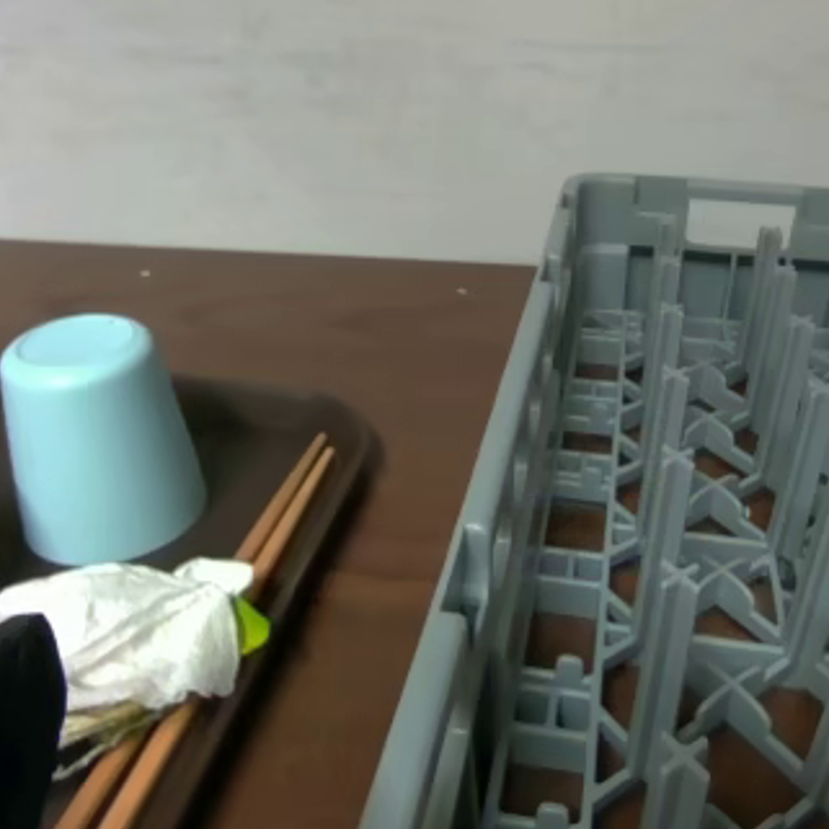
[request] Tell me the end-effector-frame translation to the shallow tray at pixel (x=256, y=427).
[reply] left: 0.121 m, down: 0.128 m and forward: 0.301 m
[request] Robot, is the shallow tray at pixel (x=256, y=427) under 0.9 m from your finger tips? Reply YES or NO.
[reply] YES
